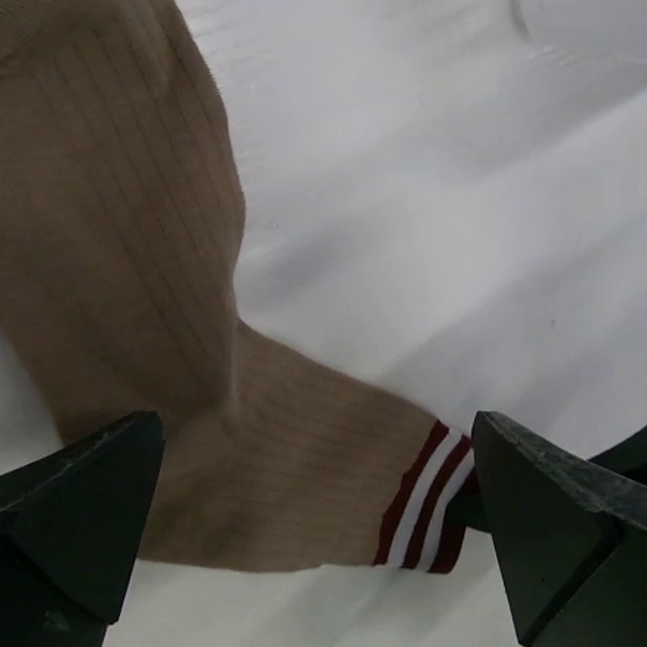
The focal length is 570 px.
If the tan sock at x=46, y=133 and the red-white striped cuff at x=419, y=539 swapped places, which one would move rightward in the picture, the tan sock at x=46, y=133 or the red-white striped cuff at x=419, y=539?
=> the tan sock
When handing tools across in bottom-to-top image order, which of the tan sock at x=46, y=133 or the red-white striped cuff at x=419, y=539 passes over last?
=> the tan sock
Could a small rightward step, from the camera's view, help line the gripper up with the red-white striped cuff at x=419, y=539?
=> yes
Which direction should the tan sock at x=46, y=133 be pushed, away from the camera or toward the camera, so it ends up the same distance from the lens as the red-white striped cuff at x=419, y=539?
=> away from the camera
